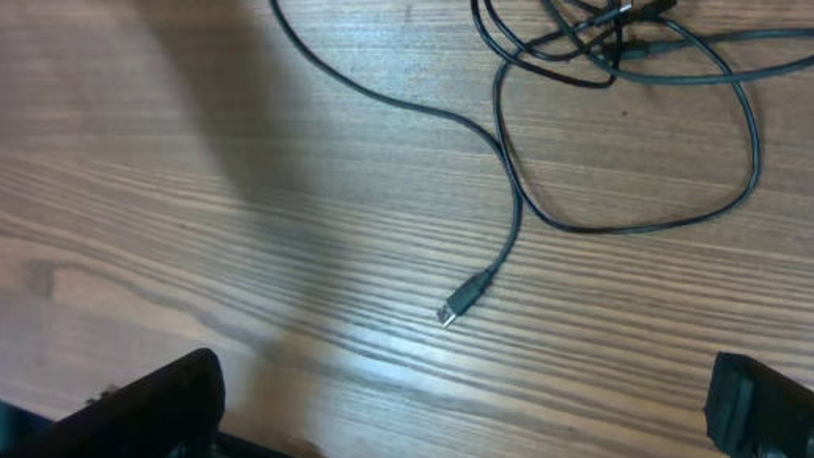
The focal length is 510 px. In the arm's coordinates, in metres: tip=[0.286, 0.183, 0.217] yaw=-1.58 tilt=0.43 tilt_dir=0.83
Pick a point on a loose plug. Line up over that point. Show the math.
Loose plug: pixel (468, 295)
Where the gripper would land: (598, 197)
Error right in the image ≈ -0.080 m
Error up in the image ≈ -0.070 m
Image right, in the arm's axes = (cos(yaw), sin(yaw)) = (cos(-1.58), sin(-1.58)) = (-0.009, -1.000)
Image up, in the arm's axes = (-sin(yaw), cos(yaw)) = (1.000, -0.009)
Move = error right × image right + error up × image up = -0.080 × (-0.009, -1.000) + (-0.070) × (1.000, -0.009) = (-0.069, 0.081) m
New position = tip + move = (0.286, 0.183) + (-0.069, 0.081) = (0.217, 0.264) m
Distance to move = √((-0.069)² + 0.081²) = 0.106 m
Lined up before moving (within 0.02 m)? 0.106 ≥ 0.02, so no
